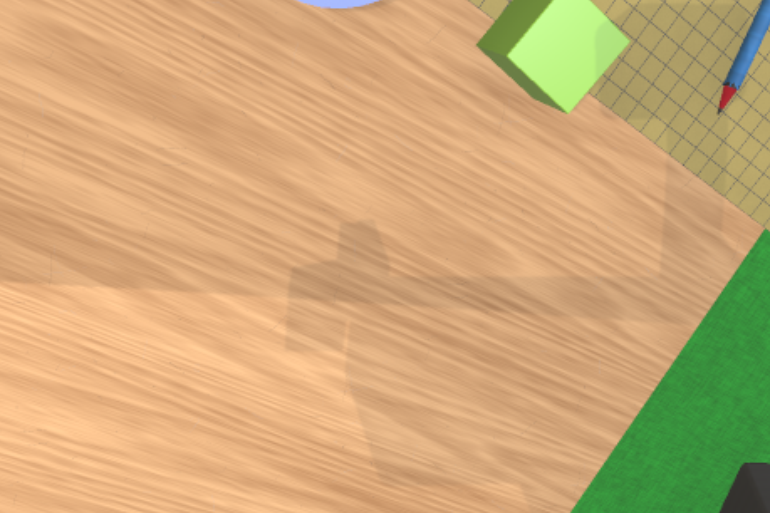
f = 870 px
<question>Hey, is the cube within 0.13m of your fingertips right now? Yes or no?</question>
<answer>No</answer>
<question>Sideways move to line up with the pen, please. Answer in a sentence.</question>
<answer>The horizontal offset in the image from the tool tip to the pen is 0.189m right.</answer>
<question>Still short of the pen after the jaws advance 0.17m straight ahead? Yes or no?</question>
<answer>Yes</answer>
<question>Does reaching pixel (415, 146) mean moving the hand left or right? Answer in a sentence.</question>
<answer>To line up with pixel (415, 146), the gripper must shift right.</answer>
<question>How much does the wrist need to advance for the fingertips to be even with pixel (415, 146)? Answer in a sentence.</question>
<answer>In the gripper's forward direction, the gap from the tips to pixel (415, 146) measures 0.284m.</answer>
